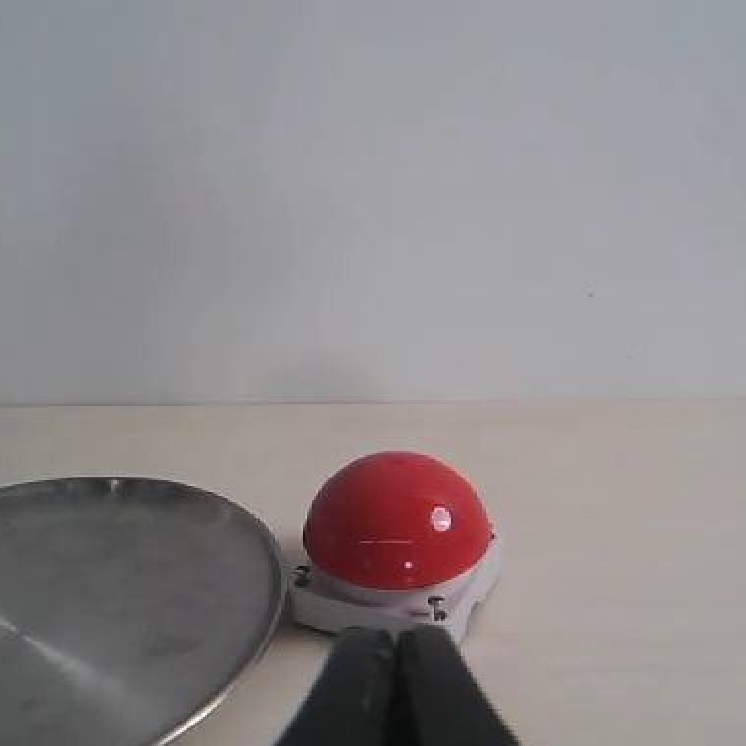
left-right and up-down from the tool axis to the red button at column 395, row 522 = right 7 millimeters; down 125 millimeters
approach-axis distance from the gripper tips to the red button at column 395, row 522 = 306 millimeters
